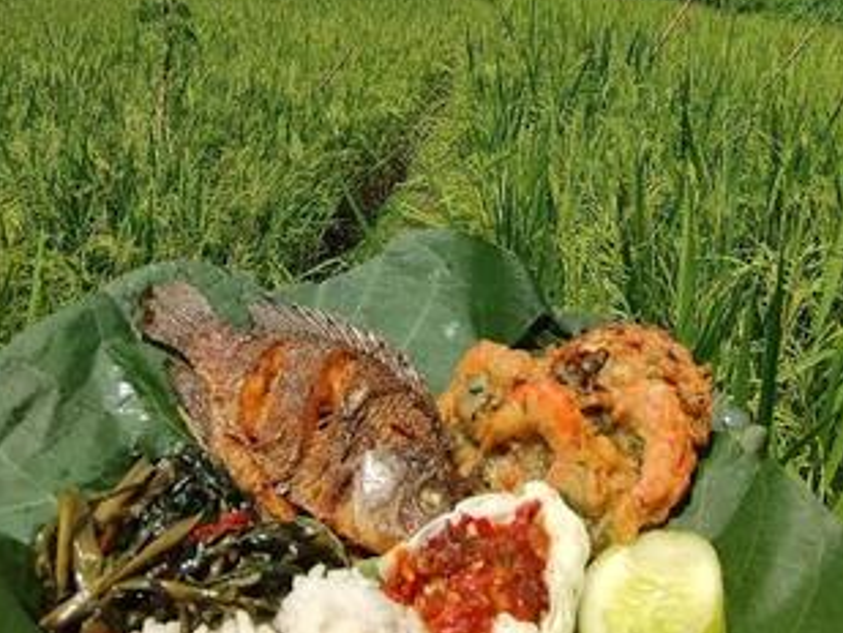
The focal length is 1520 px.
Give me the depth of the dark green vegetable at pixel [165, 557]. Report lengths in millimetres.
428 mm
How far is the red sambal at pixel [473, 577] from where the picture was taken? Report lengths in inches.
15.9 in
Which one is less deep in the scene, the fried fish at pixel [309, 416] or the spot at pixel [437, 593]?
the spot at pixel [437, 593]
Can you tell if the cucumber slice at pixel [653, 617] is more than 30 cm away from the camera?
yep
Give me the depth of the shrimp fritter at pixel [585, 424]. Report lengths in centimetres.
46.2 cm
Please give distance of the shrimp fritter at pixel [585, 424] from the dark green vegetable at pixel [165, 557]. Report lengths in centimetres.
12.9 cm
